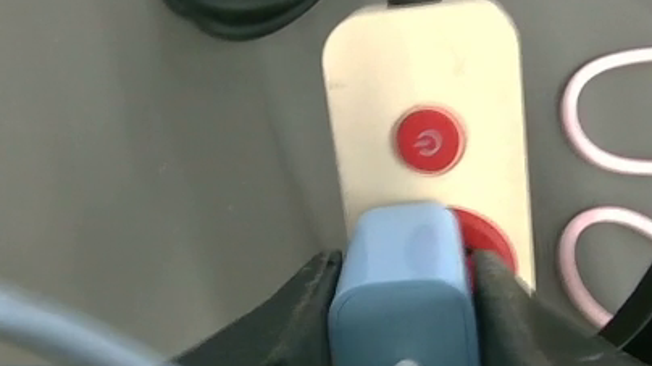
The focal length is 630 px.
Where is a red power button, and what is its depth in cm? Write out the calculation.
Position in the image: (428, 134)
Edges: (394, 140), (463, 140)
Size in the image = 463 - 394 = 69 px
True size ≈ 1.6 cm
Distance from the camera = focal length * true size / size in the image = 630 * 1.6 / 69 = 14.6 cm
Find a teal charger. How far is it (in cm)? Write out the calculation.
Position in the image: (402, 303)
Edges: (331, 343), (476, 330)
Size in the image = sqrt((476 - 331)^2 + (343 - 330)^2) = 146 px
True size ≈ 2.7 cm
Distance from the camera = focal length * true size / size in the image = 630 * 2.7 / 146 = 11.7 cm
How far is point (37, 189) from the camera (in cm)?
21.6
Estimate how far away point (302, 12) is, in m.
0.250
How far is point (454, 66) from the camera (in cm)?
14.2
